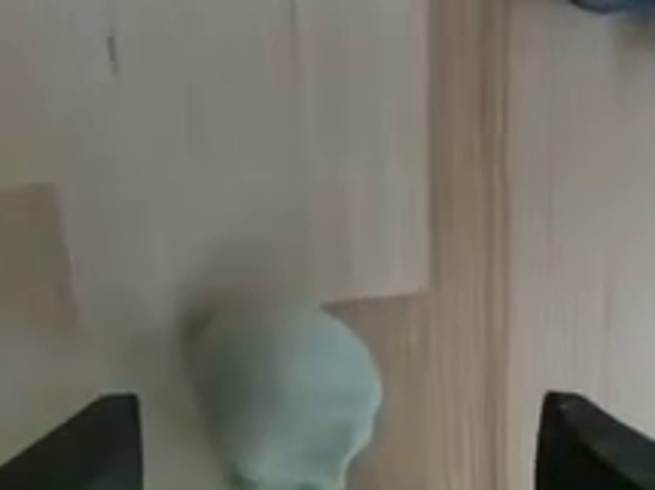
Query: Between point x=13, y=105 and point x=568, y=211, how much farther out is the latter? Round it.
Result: 2 cm.
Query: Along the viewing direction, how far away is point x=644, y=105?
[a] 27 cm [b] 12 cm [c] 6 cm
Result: b
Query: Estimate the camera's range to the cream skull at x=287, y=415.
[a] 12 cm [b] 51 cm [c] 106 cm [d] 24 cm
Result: a
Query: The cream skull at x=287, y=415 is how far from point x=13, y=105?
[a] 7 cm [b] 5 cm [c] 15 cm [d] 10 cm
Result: b
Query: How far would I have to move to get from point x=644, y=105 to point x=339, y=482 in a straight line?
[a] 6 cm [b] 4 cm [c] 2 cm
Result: a
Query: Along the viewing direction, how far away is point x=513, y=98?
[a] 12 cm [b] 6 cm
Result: a
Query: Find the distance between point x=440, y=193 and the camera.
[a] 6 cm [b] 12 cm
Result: b
